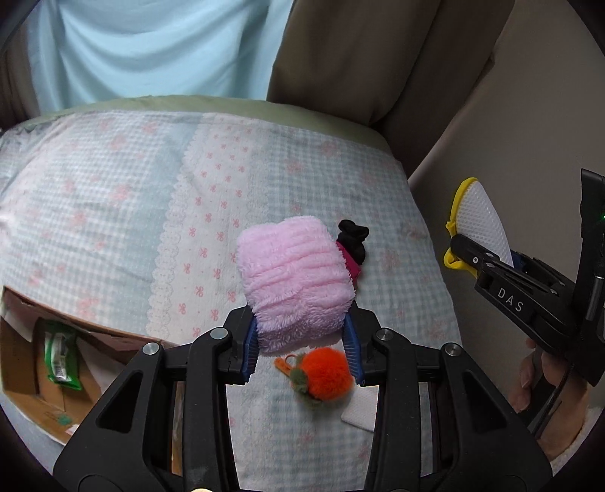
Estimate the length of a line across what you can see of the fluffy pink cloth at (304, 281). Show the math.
Real size ≈ 5.2 cm
Endpoints: (245, 295), (350, 272)
Apparent size = √((350 - 245)² + (295 - 272)²) = 107 px
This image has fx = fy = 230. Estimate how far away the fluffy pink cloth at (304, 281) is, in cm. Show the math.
Distance = focal length × real size / apparent size = 230 × 5.2 / 107 = 11.2 cm
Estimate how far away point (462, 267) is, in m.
0.157
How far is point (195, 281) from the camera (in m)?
0.307
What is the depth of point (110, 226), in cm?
30.0
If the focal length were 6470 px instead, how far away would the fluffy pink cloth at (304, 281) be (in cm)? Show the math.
Distance = focal length × real size / apparent size = 6470 × 5.2 / 107 = 314.4 cm
